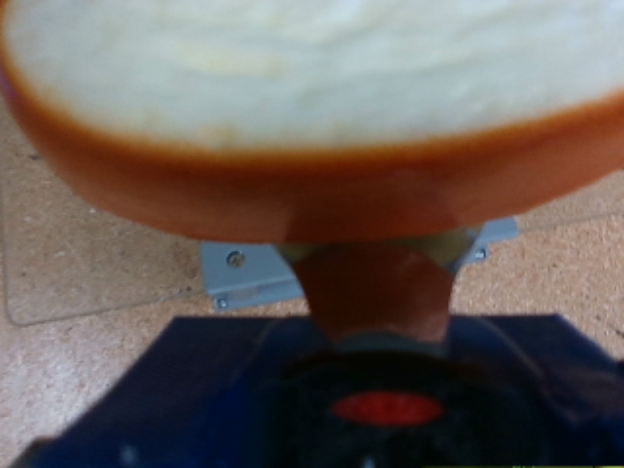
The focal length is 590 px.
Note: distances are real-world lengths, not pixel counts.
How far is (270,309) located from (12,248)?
12.7cm

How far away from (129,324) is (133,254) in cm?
3.4

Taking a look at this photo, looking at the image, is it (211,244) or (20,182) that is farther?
(20,182)

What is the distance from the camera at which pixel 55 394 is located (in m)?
0.277

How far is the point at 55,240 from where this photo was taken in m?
0.292

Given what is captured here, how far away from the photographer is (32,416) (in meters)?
0.274

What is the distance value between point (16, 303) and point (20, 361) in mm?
27

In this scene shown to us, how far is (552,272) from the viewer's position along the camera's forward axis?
0.310 m

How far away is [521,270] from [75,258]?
0.733ft

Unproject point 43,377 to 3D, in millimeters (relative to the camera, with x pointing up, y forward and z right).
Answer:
(-67, 278, -129)

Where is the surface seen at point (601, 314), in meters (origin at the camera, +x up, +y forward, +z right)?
(-0.042, 0.307, 0.143)

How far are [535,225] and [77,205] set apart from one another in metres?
0.234

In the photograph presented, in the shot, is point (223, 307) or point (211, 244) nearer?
point (211, 244)

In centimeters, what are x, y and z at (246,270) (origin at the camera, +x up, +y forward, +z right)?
(-1.5, 23.5, -3.0)

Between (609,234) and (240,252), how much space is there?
7.89 inches

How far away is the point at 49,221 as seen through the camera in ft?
0.965

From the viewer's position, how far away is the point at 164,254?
0.968 ft

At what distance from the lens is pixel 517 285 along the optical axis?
307mm

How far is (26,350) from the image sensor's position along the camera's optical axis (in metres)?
0.280

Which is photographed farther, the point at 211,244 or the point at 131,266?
the point at 131,266

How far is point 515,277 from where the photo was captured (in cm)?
30.8
